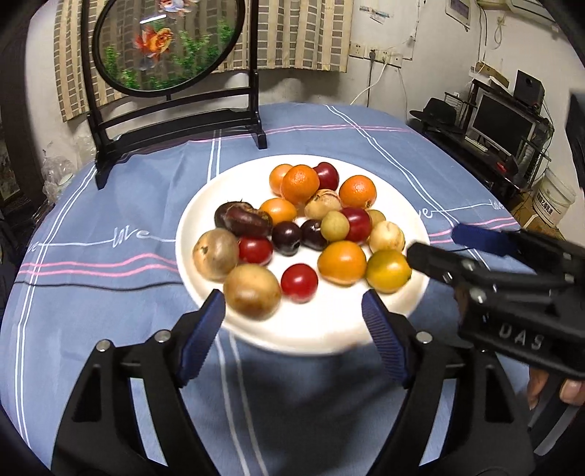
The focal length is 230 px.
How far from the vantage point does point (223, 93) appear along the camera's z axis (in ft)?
1.18

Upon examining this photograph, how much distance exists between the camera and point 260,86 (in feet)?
2.94

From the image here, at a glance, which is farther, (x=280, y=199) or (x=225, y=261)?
(x=280, y=199)

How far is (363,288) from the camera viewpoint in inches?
7.68

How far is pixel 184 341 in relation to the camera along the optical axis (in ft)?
0.23

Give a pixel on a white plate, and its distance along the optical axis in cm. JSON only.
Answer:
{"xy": [311, 330], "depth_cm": 16.7}

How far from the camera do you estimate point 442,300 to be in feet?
0.61

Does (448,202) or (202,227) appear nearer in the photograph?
(202,227)

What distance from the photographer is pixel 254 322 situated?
6.40 inches

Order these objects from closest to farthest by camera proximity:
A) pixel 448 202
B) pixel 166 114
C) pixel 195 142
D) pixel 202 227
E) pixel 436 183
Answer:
pixel 202 227 < pixel 448 202 < pixel 436 183 < pixel 195 142 < pixel 166 114

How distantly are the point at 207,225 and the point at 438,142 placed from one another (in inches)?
48.77

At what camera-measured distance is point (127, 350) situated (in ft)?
0.20

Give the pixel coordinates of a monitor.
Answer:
[501, 125]

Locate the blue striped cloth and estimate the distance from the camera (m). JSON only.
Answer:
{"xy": [110, 293], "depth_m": 0.171}

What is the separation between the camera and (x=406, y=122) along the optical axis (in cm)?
115.8

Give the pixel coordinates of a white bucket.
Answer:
(556, 194)

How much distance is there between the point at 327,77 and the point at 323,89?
71 millimetres

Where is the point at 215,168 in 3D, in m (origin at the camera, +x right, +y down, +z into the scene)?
(-0.126, -0.104, 0.343)

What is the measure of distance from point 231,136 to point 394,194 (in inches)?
13.79

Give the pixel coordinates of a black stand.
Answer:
(165, 48)

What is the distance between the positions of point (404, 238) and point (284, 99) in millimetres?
1018

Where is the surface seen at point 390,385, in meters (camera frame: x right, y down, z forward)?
(0.077, 0.121, 0.135)
